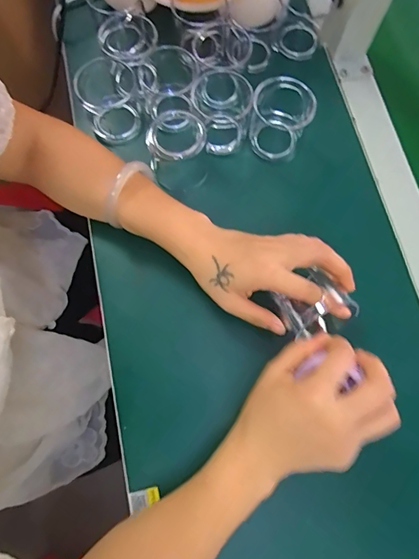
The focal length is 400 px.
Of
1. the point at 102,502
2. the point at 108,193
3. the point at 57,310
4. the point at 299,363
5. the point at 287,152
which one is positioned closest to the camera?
the point at 299,363

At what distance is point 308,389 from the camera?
266 mm

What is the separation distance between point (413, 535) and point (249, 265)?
0.254 m

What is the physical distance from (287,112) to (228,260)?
0.639 ft

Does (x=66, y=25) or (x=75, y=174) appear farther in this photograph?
(x=66, y=25)

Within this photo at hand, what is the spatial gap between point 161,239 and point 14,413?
0.240 meters

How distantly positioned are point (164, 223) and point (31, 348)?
21.9cm

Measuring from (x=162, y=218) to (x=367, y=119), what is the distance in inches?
10.81

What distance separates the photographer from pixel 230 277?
330 millimetres

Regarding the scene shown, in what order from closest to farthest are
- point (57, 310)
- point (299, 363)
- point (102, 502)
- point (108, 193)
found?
1. point (299, 363)
2. point (108, 193)
3. point (57, 310)
4. point (102, 502)

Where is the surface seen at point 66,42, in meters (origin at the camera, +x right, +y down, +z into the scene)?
(-0.170, -0.281, 0.476)

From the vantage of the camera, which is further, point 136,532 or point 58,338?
point 58,338

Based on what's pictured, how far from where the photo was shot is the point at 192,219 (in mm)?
359

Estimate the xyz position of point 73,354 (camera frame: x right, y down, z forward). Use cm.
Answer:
(-16.2, 9.0, 47.9)

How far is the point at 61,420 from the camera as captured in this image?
0.446m

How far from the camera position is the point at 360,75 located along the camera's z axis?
462 millimetres

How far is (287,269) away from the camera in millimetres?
324

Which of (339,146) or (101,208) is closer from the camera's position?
(101,208)

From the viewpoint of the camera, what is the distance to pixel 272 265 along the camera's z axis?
0.321 metres

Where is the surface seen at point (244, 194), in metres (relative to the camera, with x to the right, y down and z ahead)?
(0.037, -0.090, 0.423)

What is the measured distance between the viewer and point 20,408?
0.418 meters

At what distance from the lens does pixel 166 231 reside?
357 millimetres

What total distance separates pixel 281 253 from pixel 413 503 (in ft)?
0.760
